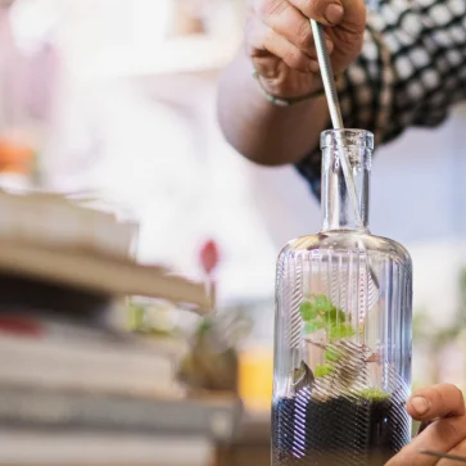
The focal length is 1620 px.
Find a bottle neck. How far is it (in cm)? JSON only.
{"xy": [339, 188], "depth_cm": 113.2}
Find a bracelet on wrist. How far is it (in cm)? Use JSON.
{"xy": [283, 100], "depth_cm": 130.1}
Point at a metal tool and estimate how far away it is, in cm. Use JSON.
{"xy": [336, 122], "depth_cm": 115.4}
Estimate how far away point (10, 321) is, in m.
0.835
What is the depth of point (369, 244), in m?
1.114
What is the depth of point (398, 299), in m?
1.130
